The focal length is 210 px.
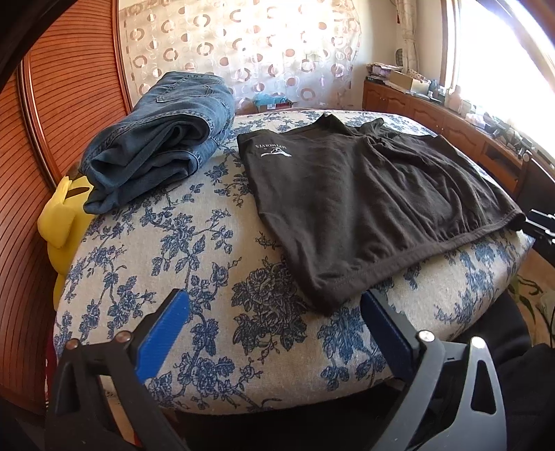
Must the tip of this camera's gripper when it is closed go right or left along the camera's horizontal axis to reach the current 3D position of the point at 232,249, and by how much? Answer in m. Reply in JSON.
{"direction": "left", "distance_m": 0.033}

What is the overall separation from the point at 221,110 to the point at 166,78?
20.5 cm

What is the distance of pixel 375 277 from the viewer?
0.389 feet

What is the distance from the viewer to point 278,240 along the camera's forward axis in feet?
0.477

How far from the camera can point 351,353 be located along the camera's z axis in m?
0.103

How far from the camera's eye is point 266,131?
0.273 m

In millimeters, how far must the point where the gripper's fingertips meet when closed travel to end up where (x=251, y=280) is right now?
20

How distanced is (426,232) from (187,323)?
0.204 m

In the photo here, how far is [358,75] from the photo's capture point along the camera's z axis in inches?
65.77

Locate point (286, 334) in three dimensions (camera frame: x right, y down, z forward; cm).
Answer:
(0.6, 6.1, 11.5)

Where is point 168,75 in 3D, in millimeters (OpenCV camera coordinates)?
(-201, -288, 282)

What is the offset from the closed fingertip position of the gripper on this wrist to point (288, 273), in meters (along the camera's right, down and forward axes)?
(0.008, -0.005, 0.016)

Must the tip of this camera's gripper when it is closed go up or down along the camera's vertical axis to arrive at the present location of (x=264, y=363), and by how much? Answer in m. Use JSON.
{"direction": "down", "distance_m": 0.040}

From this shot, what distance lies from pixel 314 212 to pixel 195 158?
0.137m

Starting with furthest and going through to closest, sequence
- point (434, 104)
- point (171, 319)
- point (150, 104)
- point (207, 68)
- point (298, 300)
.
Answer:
point (207, 68), point (434, 104), point (150, 104), point (298, 300), point (171, 319)

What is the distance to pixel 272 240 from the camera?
0.167m

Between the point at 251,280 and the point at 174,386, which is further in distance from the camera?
the point at 251,280

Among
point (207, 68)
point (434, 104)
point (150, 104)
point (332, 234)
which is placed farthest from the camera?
point (207, 68)

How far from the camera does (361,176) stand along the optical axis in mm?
209

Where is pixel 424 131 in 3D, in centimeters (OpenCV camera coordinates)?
(36.2, -24.0, 38.5)

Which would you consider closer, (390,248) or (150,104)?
(390,248)

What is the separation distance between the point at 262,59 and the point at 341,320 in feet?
7.047

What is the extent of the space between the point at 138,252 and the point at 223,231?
0.082 meters

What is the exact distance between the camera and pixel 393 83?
1393 mm

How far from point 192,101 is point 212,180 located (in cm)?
9.7

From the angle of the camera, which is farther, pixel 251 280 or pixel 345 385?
pixel 251 280

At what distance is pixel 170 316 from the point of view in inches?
3.42
